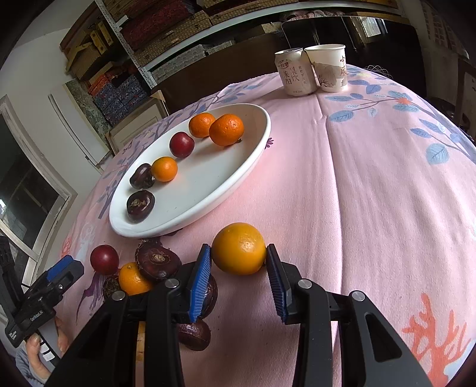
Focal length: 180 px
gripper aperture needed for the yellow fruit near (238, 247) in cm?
3.5 centimetres

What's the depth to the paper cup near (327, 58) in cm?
19.5 centimetres

